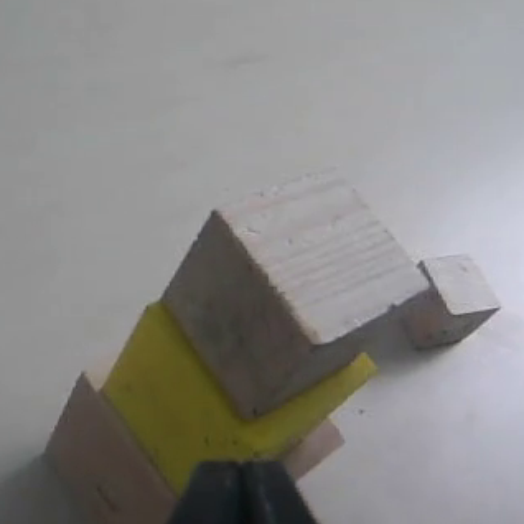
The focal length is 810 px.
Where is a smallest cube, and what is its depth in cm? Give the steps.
Position in the image: (445, 313)
Endpoints: (404, 323), (481, 276)
Span in the image = √((481 - 404)² + (323 - 276)²) = 90 px
True span ≈ 5.1 cm
Distance from the camera = focal length · true span / span in the image = 810 · 5.1 / 90 = 45.9 cm
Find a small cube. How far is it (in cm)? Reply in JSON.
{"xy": [292, 269], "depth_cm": 22.1}
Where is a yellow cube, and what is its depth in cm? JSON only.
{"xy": [178, 412], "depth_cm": 26.8}
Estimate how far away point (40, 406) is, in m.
0.375
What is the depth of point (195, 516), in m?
0.096
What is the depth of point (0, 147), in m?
0.447
